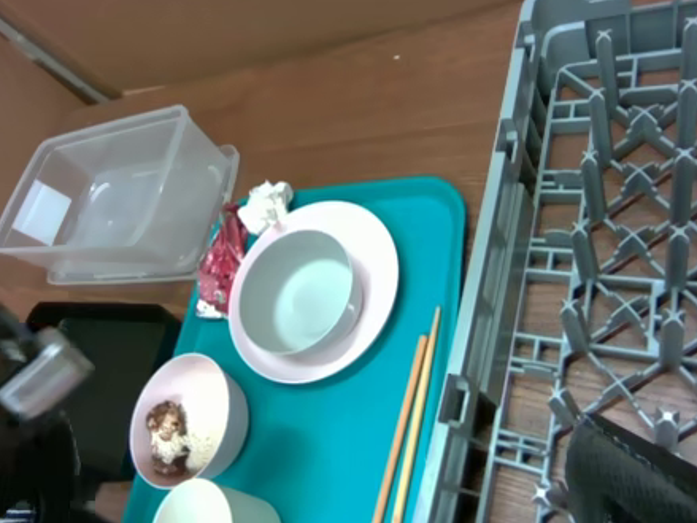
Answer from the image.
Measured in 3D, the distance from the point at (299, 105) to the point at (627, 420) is 19.6 in.
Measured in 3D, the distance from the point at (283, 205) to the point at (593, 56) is 12.5 in.
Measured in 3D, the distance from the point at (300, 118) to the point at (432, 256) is 11.0 in.
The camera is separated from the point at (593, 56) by 17.5 in.
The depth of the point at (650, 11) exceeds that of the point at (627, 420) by 2.3 in.
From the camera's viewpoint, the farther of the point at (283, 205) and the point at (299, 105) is the point at (299, 105).
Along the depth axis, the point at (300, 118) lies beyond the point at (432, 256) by 6.8 in.
